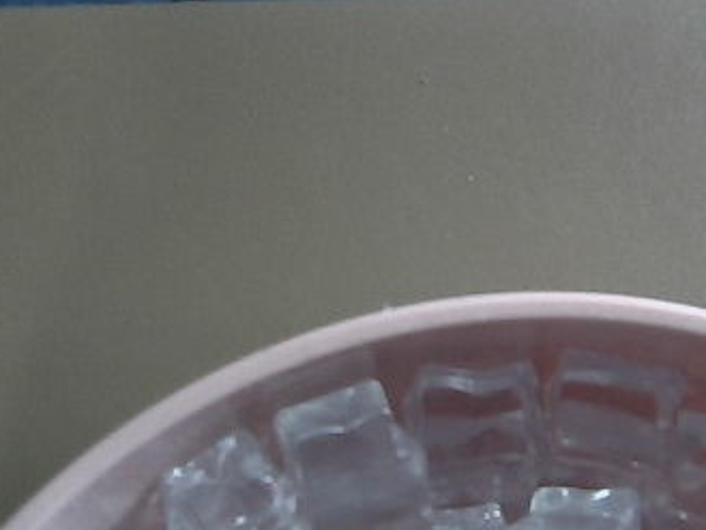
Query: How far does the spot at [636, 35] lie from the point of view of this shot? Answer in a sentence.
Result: The camera is separated from the spot at [636, 35] by 10 in.
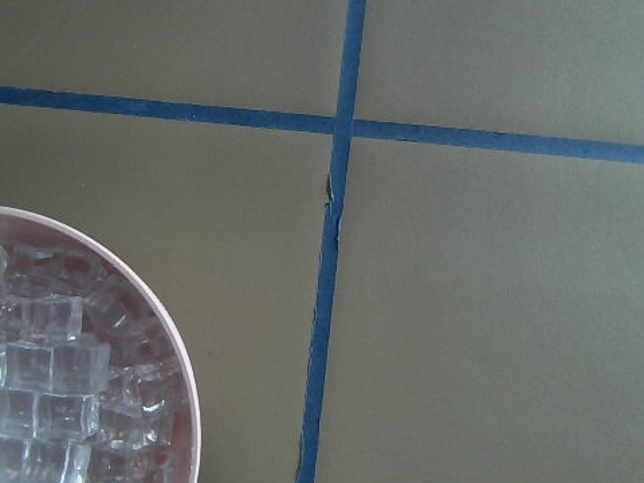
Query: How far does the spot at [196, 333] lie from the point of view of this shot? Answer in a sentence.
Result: The camera is separated from the spot at [196, 333] by 14 in.
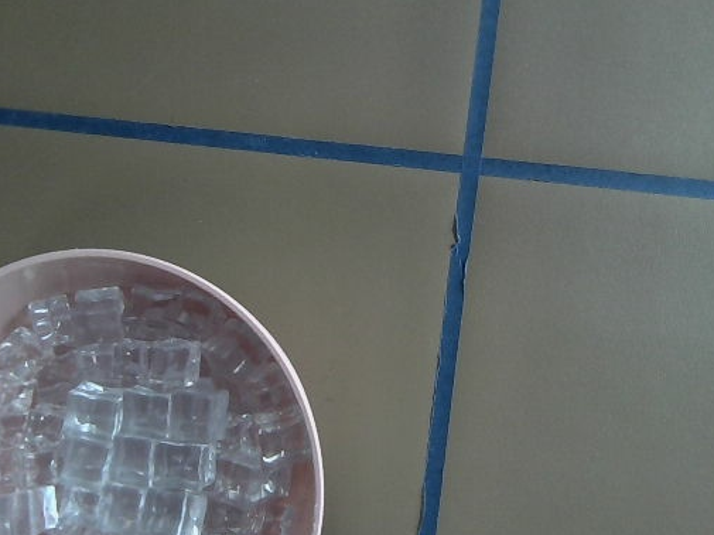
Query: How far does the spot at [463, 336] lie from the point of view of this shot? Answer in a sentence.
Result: The camera is separated from the spot at [463, 336] by 14 in.
